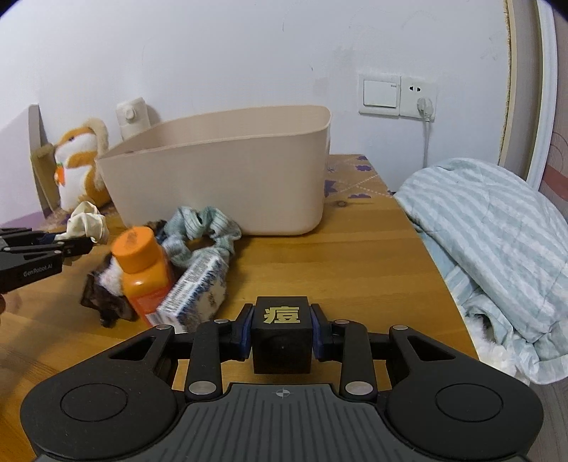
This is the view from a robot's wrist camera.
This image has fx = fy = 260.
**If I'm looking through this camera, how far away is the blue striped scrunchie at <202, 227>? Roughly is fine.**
I'd say 0.24 metres.

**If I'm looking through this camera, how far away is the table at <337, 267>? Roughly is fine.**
I'd say 0.25 metres.

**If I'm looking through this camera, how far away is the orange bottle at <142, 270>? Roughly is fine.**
I'd say 0.18 metres.

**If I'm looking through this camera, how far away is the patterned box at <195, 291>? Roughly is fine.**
I'd say 0.18 metres.

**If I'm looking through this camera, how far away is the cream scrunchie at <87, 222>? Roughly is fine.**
I'd say 0.22 metres.

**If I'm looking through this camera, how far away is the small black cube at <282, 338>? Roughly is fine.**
I'd say 0.11 metres.

